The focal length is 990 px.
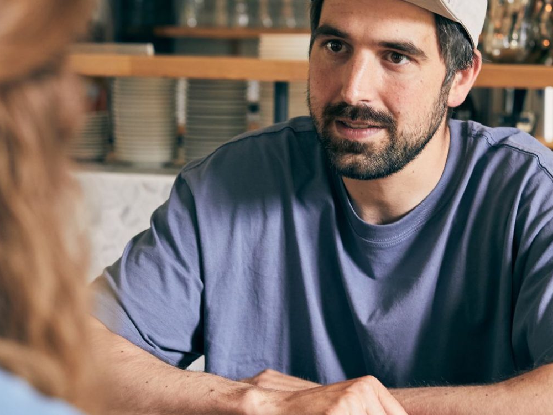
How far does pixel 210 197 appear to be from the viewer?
156 cm

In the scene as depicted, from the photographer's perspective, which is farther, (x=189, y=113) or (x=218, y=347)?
(x=189, y=113)

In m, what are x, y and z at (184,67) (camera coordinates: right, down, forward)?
(-0.22, -0.34, 2.43)

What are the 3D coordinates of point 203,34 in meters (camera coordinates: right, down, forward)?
(-0.40, -0.94, 5.38)

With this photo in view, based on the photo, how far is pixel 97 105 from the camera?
2964mm

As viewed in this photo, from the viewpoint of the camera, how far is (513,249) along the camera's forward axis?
1482mm

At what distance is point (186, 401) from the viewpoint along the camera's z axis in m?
1.34

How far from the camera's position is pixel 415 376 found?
4.99 ft

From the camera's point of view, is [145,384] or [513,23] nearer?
[145,384]

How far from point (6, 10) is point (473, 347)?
114cm

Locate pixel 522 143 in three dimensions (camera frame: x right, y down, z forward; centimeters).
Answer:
(39, -10, 158)

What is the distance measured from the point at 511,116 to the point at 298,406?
1546mm

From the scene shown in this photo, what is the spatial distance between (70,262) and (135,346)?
2.78 feet

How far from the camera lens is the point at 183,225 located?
1.55 m

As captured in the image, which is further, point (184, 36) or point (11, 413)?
point (184, 36)

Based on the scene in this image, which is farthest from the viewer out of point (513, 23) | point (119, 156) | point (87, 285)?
point (119, 156)

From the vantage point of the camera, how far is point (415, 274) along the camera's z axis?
1499mm

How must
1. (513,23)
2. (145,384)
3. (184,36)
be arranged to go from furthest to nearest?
(184,36) > (513,23) > (145,384)

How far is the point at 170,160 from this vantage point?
282 cm

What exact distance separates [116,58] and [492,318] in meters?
1.34

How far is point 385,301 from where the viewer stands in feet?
4.95

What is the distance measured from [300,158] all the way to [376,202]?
0.15 m

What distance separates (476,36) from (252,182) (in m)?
0.45
